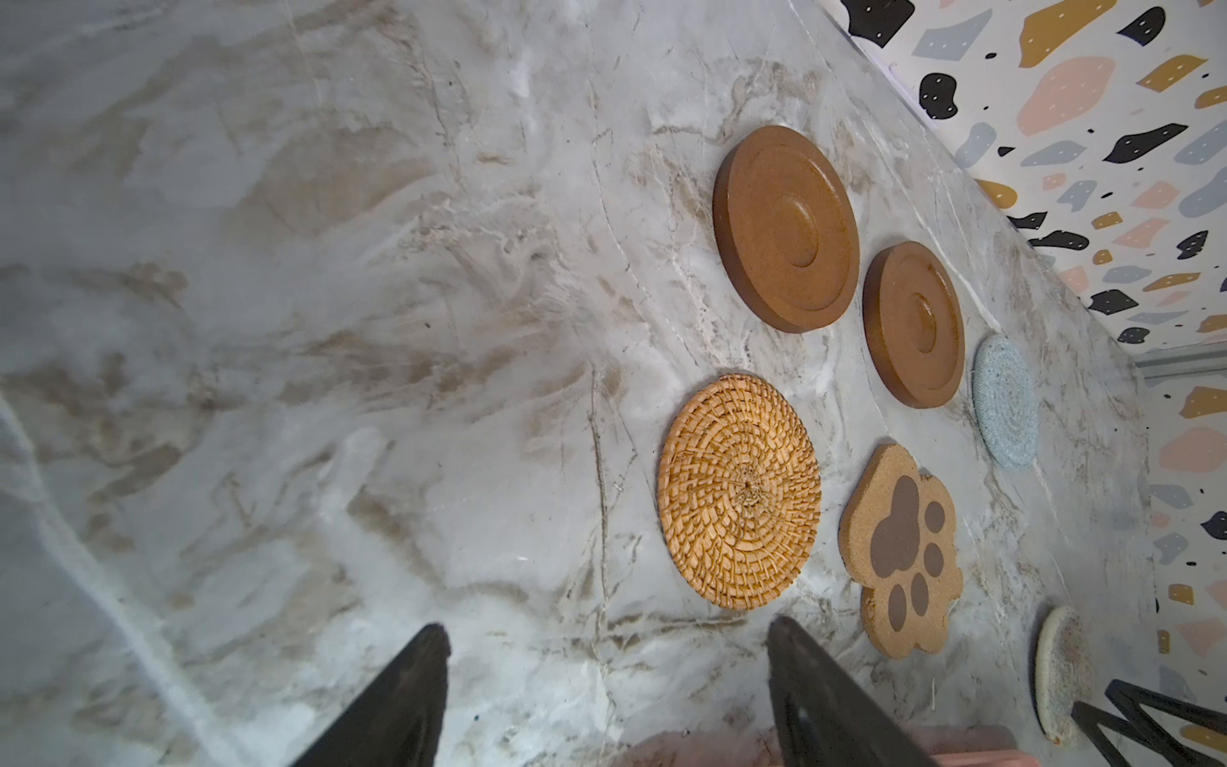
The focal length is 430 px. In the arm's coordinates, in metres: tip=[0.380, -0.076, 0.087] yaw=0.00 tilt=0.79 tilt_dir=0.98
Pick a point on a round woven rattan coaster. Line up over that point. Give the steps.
Round woven rattan coaster: at (740, 491)
Going straight down, the gripper lands at: (508, 574)
Offset right in the image ≈ 0.112 m
Offset up in the image ≈ 0.026 m
Image right, in the arm's axes = (cos(yaw), sin(yaw)) = (cos(0.00), sin(0.00)) = (1.000, 0.000)
Image up, in the arm's axes = (-sin(yaw), cos(yaw)) = (0.000, 1.000)
Move = offset right × image right + offset up × image up = 0.112 × (1.000, 0.000) + 0.026 × (0.000, 1.000) = (0.112, 0.026) m
New position = tip + move = (0.380, -0.076) + (0.112, 0.026) = (0.492, -0.050) m
Distance to move = √(0.112² + 0.026²) = 0.115 m
Lined up before moving (within 0.02 m)? 0.115 ≥ 0.02, so no
